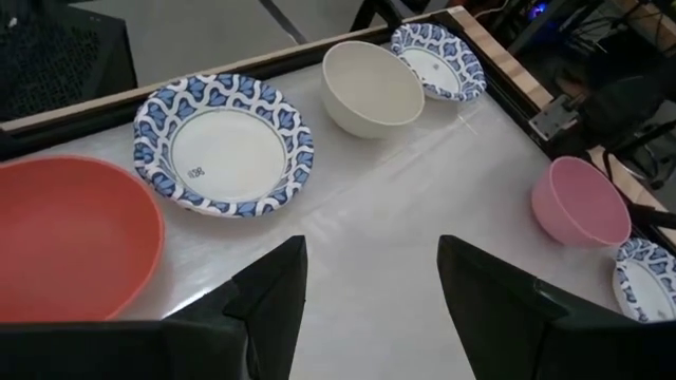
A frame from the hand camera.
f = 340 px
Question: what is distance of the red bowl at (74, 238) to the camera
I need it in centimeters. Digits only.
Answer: 30.6

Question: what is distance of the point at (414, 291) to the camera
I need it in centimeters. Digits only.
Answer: 41.2

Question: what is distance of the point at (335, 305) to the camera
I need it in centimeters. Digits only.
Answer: 37.0

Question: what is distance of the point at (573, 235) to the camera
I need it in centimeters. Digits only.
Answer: 48.1

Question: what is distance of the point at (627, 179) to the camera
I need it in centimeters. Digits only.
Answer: 68.8

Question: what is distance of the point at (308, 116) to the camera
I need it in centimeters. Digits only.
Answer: 49.1

